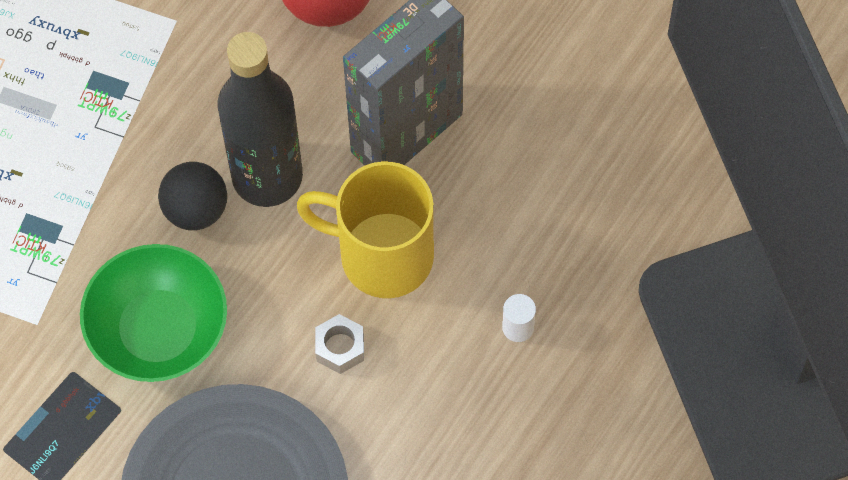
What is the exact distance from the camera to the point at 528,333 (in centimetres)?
205.1

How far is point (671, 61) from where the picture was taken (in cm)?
215.8

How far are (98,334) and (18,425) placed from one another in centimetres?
9.7

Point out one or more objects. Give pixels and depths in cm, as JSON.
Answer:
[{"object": "card", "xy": [62, 429], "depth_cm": 203.6}, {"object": "mug", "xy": [380, 220], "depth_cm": 210.0}]

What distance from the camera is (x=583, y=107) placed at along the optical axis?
214.2 cm

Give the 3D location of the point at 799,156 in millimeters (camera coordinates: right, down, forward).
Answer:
(264, -59, 1781)

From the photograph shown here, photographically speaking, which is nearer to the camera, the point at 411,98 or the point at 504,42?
the point at 411,98

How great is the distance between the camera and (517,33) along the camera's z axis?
85.40 inches

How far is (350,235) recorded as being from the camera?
6.520ft

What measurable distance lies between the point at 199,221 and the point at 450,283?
21.2cm

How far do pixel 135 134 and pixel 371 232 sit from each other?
0.721ft

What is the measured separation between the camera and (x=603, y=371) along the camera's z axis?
6.732 ft

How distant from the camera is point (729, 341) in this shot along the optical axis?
2.050 metres

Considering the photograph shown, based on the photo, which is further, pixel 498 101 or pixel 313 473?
pixel 498 101

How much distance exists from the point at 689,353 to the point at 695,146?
189 millimetres

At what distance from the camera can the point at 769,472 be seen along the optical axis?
200.8cm

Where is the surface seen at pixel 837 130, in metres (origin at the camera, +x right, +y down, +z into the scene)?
(0.273, -0.072, 1.673)
